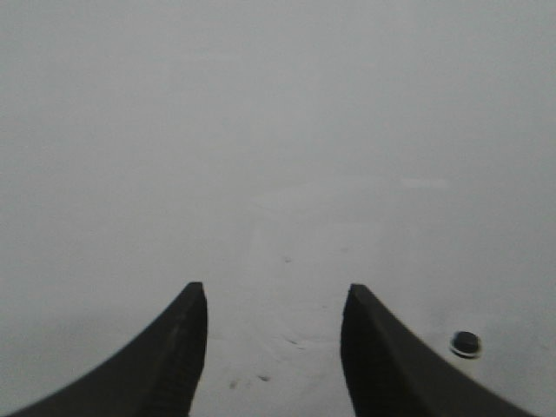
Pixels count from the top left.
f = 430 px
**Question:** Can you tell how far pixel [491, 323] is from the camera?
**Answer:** 10.0 inches

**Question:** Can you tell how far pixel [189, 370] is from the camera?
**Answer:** 3.6 inches

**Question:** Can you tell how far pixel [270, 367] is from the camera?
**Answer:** 9.5 inches

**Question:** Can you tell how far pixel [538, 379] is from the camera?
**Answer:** 10.7 inches

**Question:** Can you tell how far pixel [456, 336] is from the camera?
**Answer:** 9.9 inches

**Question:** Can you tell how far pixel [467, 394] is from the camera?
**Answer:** 2.7 inches

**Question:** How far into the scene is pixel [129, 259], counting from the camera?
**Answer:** 8.8 inches

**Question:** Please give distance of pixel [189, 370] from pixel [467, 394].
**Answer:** 2.1 inches

